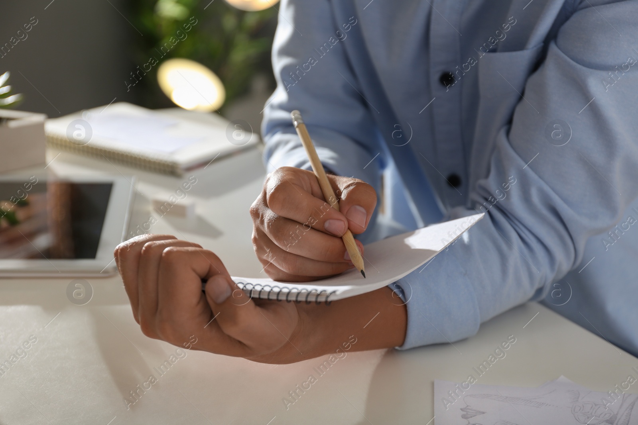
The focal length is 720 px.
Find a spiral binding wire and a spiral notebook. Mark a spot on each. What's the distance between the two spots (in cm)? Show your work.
Spiral binding wire: at (288, 292), depth ≈ 50.0 cm
Spiral notebook: at (376, 265), depth ≈ 55.3 cm
Gap across the image ≈ 6.7 cm
Depth gap = 55.3 − 50.0 = 5.3 cm
Straight-line distance = √(gap across the image² + depth gap²) = √(6.7² + 5.3²) = 8.5 cm
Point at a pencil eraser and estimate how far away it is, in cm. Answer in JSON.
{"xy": [174, 206], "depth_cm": 80.3}
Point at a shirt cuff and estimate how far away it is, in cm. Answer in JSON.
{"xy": [439, 302], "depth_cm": 59.0}
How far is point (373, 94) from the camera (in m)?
0.844
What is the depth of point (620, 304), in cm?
68.3
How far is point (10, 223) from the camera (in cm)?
73.7
